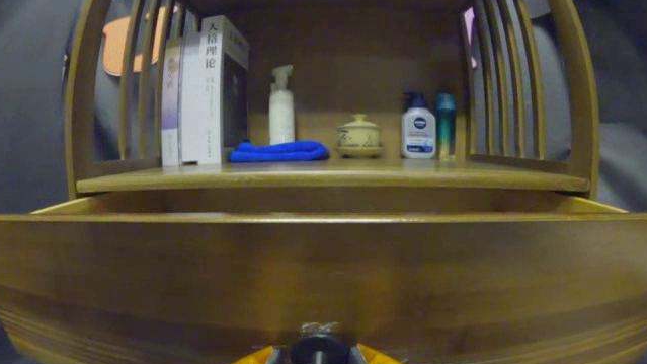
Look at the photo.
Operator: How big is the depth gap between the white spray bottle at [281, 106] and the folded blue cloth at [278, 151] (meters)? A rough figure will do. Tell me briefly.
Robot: The gap is 0.10m.
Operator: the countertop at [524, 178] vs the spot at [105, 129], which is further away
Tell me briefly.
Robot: The spot at [105, 129] is more distant.
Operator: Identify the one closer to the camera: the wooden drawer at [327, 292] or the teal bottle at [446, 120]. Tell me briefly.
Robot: The wooden drawer, it seems.
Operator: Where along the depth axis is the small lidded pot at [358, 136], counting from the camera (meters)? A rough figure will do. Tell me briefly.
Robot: 0.54m or so.
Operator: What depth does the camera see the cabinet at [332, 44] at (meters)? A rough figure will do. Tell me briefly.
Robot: Around 0.60m.
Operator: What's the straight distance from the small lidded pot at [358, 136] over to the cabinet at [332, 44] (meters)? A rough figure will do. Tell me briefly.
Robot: It comes to 0.24m.
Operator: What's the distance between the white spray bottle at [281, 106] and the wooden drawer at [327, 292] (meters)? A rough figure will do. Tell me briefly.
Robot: Somewhere around 0.49m.
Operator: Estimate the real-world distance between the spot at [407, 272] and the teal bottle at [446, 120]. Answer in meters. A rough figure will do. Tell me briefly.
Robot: Just about 0.53m.
